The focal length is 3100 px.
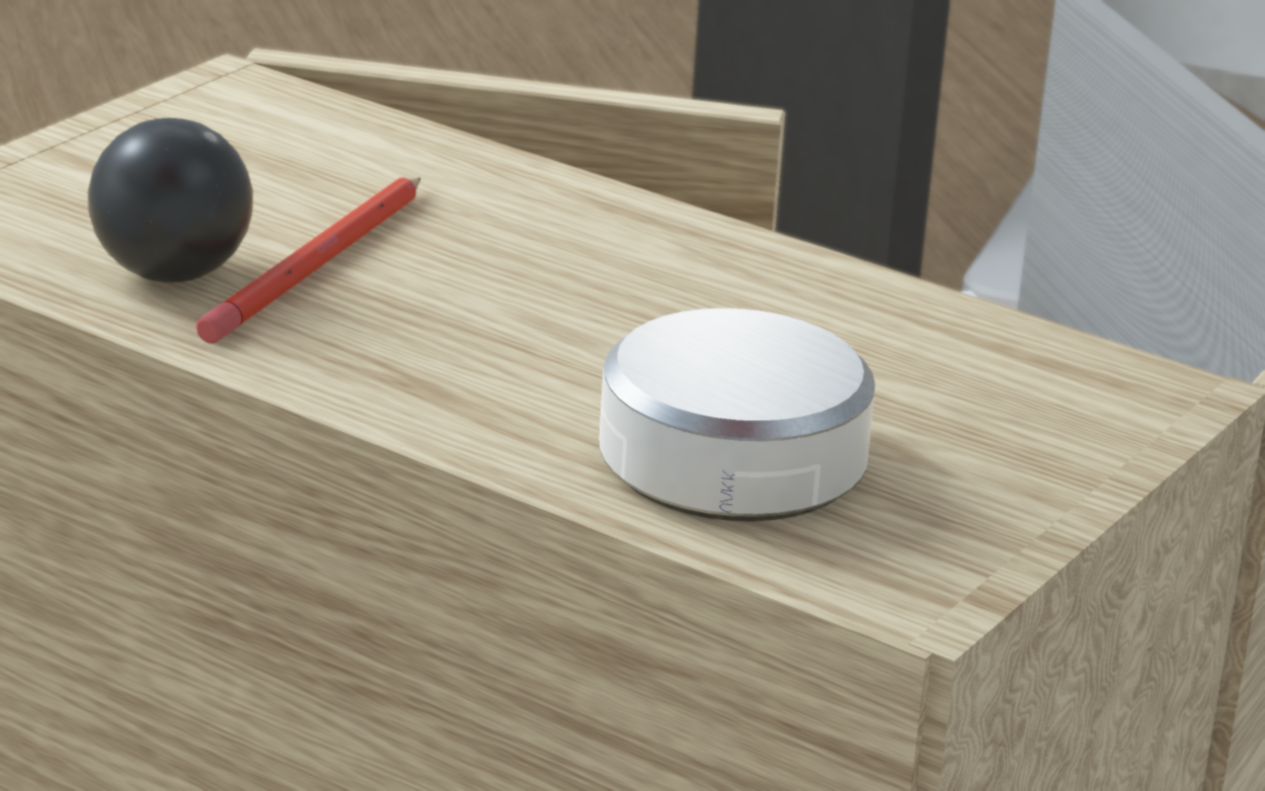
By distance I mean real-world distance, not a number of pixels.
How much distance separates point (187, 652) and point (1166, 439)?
1.118 feet

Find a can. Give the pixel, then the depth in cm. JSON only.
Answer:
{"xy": [736, 414], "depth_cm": 93.7}

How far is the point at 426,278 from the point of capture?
3.583 feet

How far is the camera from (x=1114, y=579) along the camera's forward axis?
3.206 feet

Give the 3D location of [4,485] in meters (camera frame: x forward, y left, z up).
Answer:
(1.094, 0.221, -0.032)

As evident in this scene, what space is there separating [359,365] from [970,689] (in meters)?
0.247

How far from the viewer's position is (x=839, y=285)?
1.106m

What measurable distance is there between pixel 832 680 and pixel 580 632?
9.1 cm

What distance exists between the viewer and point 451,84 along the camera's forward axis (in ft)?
4.125

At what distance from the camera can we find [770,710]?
0.927m

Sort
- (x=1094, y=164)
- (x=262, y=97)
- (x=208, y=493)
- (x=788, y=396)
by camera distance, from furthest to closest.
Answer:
(x=1094, y=164) > (x=262, y=97) > (x=208, y=493) > (x=788, y=396)

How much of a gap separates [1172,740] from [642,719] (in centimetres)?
22.0

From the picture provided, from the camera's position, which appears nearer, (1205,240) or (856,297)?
(856,297)

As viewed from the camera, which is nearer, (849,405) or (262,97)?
(849,405)

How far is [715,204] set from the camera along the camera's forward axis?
1.260 m

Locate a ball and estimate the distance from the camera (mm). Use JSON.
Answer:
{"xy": [170, 200], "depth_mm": 1042}

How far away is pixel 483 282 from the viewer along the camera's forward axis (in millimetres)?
1092

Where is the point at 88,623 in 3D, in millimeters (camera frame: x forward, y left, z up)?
(1095, 192, -80)

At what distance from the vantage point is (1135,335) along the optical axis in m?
2.401
